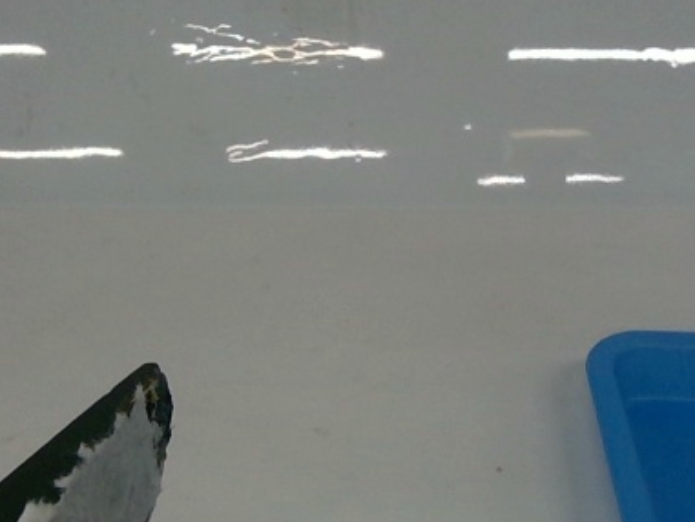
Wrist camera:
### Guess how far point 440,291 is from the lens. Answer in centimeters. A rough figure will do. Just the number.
50

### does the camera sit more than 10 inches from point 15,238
Yes.

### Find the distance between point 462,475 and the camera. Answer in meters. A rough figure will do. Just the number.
0.36

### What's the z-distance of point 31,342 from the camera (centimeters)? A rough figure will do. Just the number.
47

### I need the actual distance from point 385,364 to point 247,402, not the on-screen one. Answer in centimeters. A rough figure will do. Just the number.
8

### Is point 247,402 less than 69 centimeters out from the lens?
Yes.

